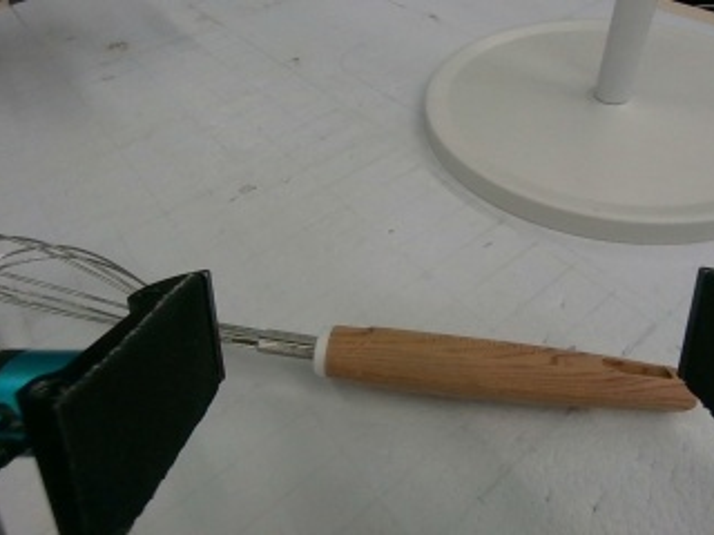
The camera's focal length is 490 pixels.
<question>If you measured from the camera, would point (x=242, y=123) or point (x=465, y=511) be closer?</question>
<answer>Point (x=465, y=511).</answer>
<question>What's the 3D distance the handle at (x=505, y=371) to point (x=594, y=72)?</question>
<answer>21.9 centimetres.</answer>
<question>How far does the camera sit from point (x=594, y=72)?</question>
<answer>27.7 centimetres.</answer>
